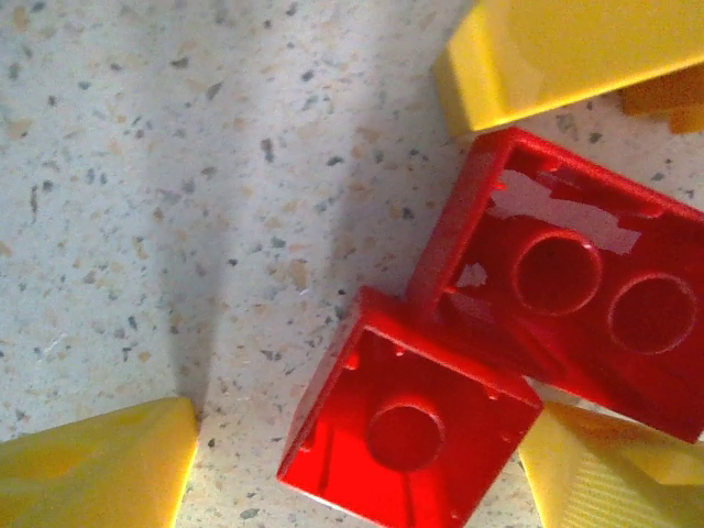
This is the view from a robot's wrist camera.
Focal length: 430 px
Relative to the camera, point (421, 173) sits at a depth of 8.0 cm.
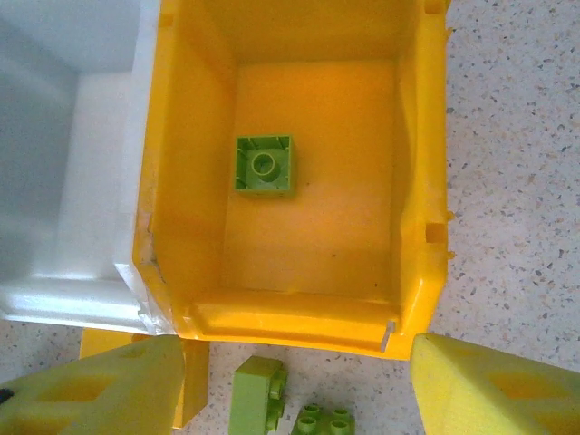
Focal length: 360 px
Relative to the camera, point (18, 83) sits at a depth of 20.9 cm.
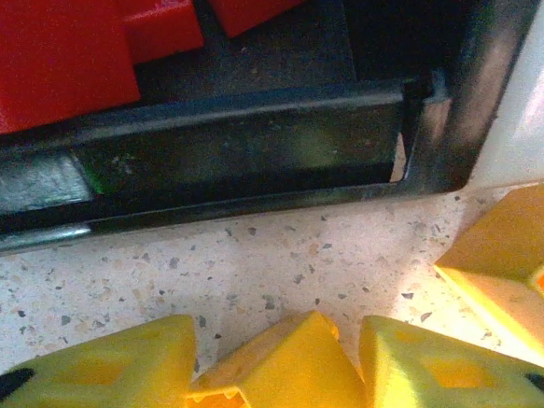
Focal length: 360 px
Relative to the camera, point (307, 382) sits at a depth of 8.0 cm.
